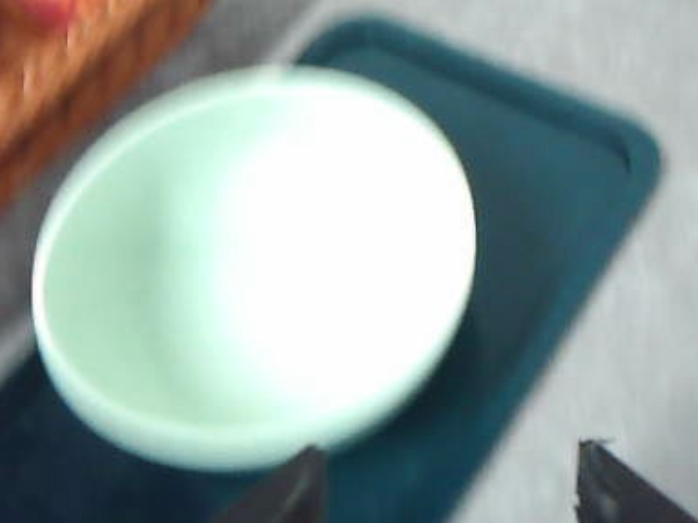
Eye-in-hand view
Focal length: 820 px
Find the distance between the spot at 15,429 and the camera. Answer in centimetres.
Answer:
30.1
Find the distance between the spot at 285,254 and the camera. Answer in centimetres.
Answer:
30.4
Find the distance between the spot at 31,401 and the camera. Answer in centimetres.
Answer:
30.5
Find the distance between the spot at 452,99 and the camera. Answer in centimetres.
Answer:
34.1
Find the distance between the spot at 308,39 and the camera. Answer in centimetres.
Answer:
37.0
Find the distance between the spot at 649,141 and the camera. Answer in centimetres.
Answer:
31.0
